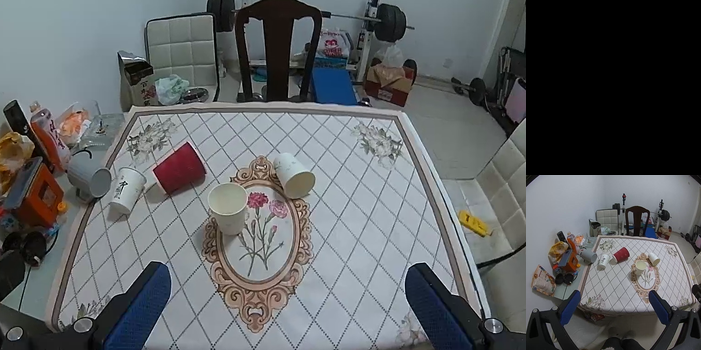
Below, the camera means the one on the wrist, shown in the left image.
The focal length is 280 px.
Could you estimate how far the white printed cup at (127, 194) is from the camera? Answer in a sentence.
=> As far as I can tell, the white printed cup at (127, 194) is 556 millimetres from the camera.
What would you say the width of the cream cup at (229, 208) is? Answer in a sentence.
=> For the cream cup at (229, 208), the width is 70 millimetres.
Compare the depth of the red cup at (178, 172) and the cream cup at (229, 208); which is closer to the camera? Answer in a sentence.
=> Of the red cup at (178, 172) and the cream cup at (229, 208), the lower depth value goes to the cream cup.
